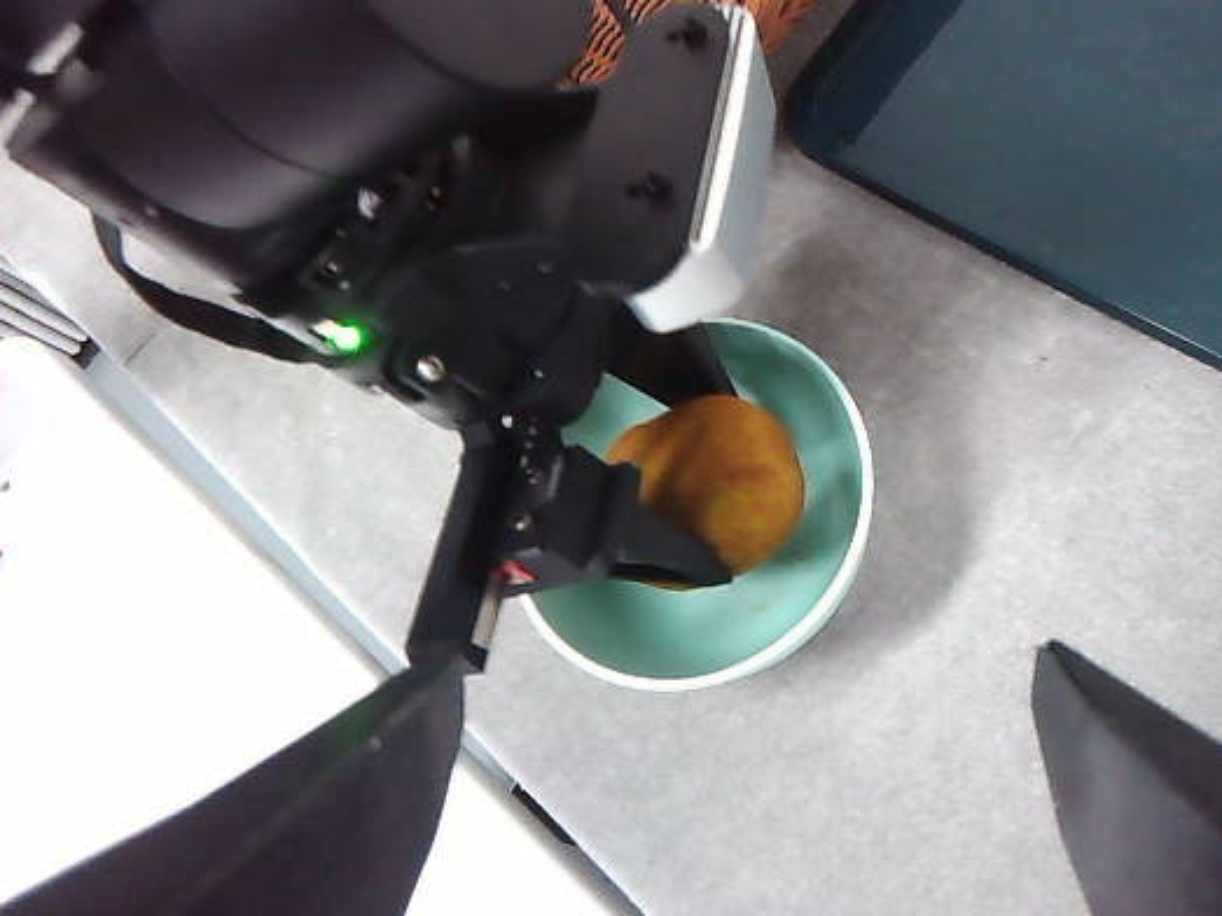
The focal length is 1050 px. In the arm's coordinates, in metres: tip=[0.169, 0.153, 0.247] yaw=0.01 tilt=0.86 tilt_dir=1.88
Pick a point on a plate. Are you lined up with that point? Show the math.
Plate: pixel (1150, 127)
Going straight down, the gripper lands at: (985, 835)
Gap right in the picture ≈ 0.080 m
Gap up in the picture ≈ 0.237 m
Picture right, in the arm's axes = (cos(yaw), sin(yaw)) = (cos(0.01), sin(0.01)) = (1.000, 0.010)
Picture up, in the arm's axes = (-sin(yaw), cos(yaw)) = (-0.010, 1.000)
Move = gap right · picture right + gap up · picture up = 0.080 · (1.000, 0.010) + 0.237 · (-0.010, 1.000) = (0.078, 0.238) m
Target = tip + move = (0.169, 0.153) + (0.078, 0.238) = (0.247, 0.391) m
Length of the move = √(0.078² + 0.238²) = 0.250 m
Lined up (within 0.02 m)? 0.250 ≥ 0.02, so no
